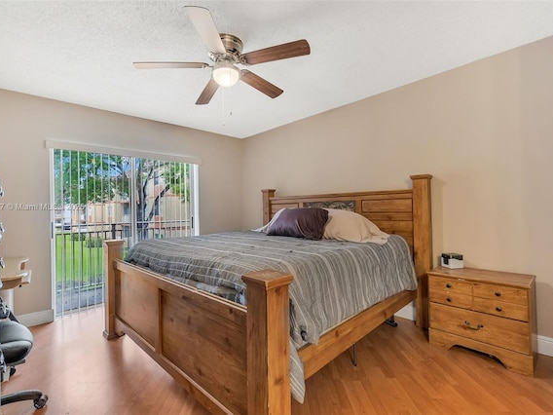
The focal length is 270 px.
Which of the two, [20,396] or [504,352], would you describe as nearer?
[20,396]

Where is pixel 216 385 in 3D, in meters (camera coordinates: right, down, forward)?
(-0.31, 0.92, 1.38)

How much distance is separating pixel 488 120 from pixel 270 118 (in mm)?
2421

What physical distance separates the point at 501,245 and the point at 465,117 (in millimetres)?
1163

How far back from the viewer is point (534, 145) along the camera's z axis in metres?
2.15

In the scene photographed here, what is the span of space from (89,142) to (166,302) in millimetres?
2469

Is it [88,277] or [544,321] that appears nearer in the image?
[544,321]

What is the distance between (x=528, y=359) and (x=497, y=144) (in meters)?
1.63

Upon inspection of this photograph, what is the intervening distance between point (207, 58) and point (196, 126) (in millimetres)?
1807

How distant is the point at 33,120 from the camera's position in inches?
110

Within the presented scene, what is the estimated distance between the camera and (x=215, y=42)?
1635mm

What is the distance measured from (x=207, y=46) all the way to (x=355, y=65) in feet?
4.45

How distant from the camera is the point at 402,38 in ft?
6.62

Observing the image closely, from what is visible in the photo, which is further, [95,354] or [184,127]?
[184,127]

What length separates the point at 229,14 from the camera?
1703 millimetres

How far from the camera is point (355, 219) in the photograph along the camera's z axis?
2.60m

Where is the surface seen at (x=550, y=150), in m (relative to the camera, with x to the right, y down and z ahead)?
(2.09, -0.43, 2.09)

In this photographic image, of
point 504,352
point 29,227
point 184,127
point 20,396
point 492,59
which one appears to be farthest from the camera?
point 184,127

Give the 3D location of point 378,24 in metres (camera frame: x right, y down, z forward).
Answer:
(0.70, -1.26, 1.86)

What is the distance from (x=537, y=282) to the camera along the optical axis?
2.14 m

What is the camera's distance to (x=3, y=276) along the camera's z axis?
174 centimetres

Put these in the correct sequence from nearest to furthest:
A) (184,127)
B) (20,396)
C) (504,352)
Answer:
1. (20,396)
2. (504,352)
3. (184,127)

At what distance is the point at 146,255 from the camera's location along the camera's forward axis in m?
2.14
